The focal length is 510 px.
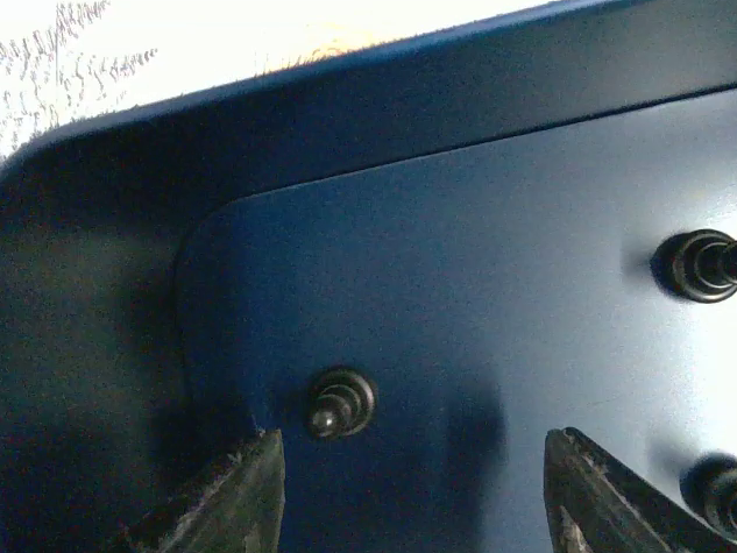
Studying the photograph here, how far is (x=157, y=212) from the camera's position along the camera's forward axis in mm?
104

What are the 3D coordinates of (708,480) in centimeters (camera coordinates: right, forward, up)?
(7.3, 10.2, -4.4)

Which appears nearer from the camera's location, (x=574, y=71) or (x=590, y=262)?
(x=574, y=71)

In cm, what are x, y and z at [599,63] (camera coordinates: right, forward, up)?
(3.6, 7.5, 3.3)

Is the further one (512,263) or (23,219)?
(512,263)

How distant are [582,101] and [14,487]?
114 millimetres

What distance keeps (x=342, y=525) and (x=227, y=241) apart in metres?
0.072

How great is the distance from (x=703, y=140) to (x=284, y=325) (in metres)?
0.104

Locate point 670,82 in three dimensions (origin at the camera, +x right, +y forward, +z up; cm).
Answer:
(5.8, 9.3, 3.8)

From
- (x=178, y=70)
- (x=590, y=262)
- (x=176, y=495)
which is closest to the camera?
(x=176, y=495)

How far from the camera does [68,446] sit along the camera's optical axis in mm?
85

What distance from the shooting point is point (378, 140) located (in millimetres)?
94

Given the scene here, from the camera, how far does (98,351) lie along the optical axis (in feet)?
0.308

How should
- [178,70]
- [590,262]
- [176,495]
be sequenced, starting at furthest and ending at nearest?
[178,70]
[590,262]
[176,495]

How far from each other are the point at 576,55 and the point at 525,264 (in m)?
0.051

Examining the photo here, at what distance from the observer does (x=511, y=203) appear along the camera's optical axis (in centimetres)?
11.3

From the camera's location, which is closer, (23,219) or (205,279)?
(23,219)

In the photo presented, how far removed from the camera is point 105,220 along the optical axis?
9.2 cm

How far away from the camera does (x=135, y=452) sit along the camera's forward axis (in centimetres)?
9.9

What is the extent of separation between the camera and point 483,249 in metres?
0.113

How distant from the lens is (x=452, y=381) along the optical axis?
0.371 feet

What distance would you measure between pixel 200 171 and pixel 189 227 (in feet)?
0.105

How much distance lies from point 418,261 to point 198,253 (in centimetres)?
5.4
